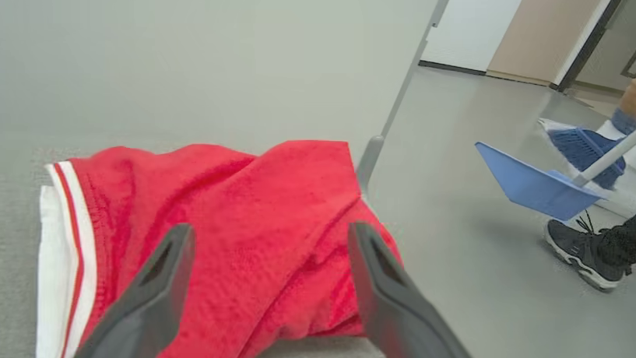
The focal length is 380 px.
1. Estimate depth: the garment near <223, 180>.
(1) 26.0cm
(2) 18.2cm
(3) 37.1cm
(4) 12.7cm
1
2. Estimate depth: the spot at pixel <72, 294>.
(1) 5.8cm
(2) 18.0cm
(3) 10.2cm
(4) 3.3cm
2
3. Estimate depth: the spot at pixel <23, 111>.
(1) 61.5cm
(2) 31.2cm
1
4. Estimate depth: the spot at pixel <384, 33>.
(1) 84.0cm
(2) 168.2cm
1
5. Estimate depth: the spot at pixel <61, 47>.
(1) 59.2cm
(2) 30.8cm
1
